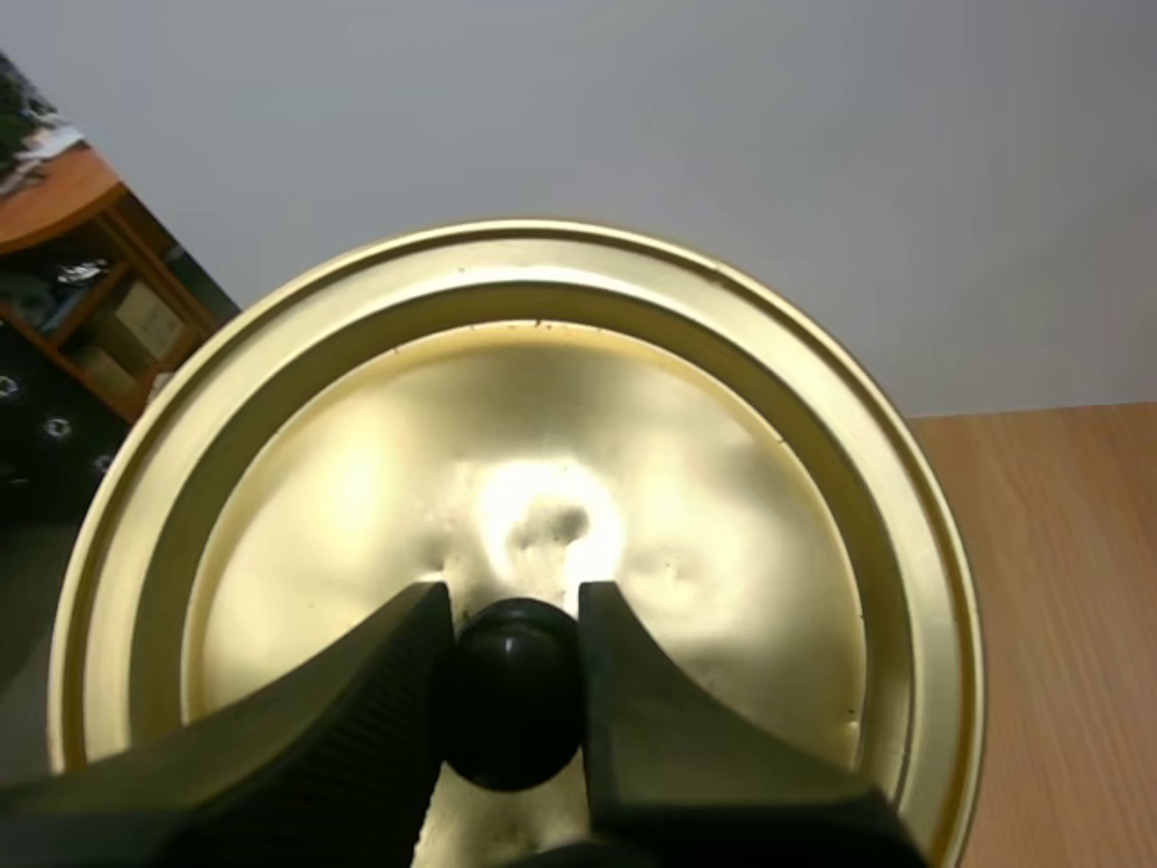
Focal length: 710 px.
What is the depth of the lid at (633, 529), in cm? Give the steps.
Physical size ≈ 17.1 cm
Edge pixels: (109, 475), (965, 564)
Apparent size = sqrt((965 - 109)^2 + (564 - 475)^2) = 861 px
Depth = focal length * physical size / apparent size = 710 * 17.1 / 861 = 14.1 cm
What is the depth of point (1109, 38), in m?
0.325
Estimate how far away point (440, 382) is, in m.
0.156
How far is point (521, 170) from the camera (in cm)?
42.4
